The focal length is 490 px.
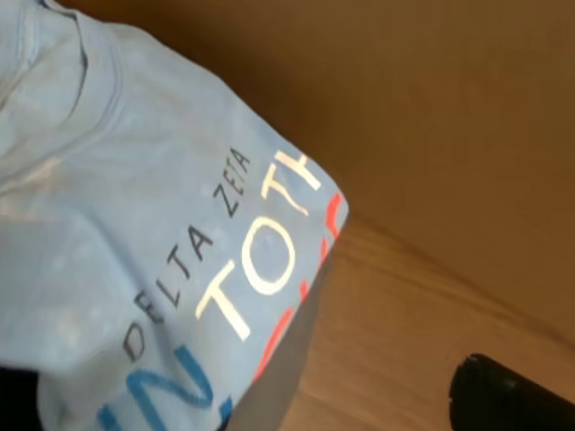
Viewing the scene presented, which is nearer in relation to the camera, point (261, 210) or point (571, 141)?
point (261, 210)

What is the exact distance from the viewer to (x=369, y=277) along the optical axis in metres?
0.450

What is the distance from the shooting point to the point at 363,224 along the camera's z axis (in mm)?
464

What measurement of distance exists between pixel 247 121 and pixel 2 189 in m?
0.142

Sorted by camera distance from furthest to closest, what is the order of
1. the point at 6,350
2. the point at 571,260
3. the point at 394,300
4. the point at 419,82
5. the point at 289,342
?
the point at 394,300, the point at 571,260, the point at 289,342, the point at 419,82, the point at 6,350

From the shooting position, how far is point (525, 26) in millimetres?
245

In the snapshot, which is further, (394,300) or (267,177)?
(394,300)

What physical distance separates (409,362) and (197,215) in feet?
0.901

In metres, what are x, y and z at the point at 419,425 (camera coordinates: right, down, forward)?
(0.107, 0.173, 0.425)

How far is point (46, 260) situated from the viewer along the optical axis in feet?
0.654

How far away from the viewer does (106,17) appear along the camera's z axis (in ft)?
1.089

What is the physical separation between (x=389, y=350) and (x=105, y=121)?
0.310m

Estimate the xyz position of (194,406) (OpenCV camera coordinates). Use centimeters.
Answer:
(-4.1, 8.3, 21.3)

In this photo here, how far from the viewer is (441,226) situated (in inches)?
16.84

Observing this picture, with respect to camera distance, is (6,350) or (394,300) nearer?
(6,350)

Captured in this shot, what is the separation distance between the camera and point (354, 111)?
336mm

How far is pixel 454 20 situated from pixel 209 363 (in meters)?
0.206

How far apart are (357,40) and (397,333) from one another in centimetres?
26.4

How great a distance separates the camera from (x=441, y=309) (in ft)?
1.564

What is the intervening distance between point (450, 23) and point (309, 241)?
0.435 ft

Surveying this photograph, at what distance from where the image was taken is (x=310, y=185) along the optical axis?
11.46 inches

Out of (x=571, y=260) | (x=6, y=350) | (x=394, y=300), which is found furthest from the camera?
(x=394, y=300)

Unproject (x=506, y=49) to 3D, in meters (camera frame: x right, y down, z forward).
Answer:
(0.109, -0.084, 0.259)
